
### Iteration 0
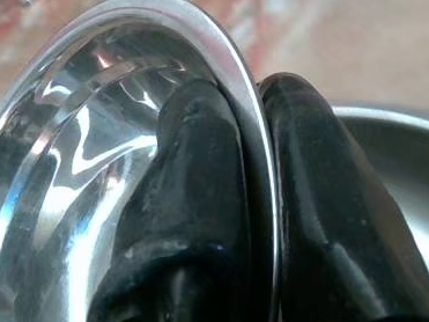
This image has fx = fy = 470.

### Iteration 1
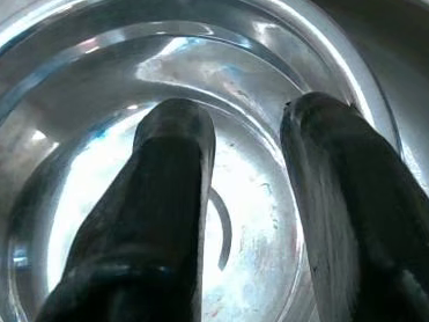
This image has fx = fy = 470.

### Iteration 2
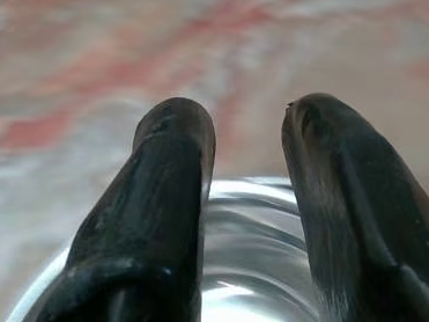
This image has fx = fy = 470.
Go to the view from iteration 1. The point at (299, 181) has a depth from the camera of 3.6 in.
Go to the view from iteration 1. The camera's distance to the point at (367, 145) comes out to 2.8 in.
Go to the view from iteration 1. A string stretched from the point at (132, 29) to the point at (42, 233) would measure 2.9 in.
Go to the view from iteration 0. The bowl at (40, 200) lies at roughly 6.7 in from the camera.
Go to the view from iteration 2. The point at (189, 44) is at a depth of 14.3 in.
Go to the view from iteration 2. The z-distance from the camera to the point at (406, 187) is 2.6 in.
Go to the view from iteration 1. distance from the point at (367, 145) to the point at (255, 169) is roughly 3.0 in
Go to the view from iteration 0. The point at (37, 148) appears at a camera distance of 6.7 in.
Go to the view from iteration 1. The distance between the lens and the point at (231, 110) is 5.8 in.
